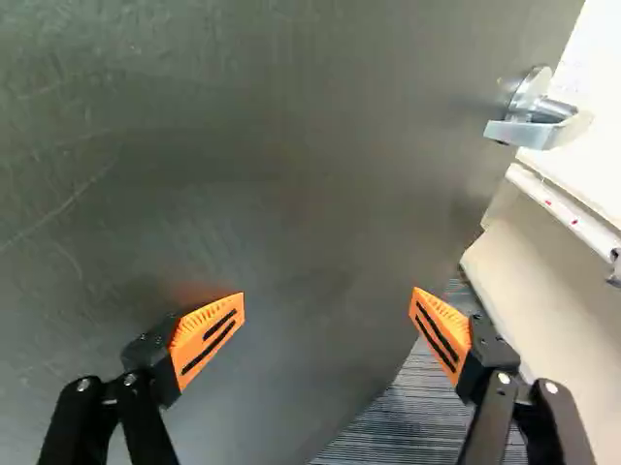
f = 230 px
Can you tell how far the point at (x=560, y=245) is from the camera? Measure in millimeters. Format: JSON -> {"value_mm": 862}
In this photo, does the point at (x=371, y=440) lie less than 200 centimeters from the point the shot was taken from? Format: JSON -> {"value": true}
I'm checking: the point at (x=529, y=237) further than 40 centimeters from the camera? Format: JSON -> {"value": true}
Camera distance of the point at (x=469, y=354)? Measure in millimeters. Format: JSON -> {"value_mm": 112}
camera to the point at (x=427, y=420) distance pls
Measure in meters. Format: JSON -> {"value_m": 0.830}
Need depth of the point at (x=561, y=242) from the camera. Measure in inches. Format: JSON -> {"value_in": 33.8}
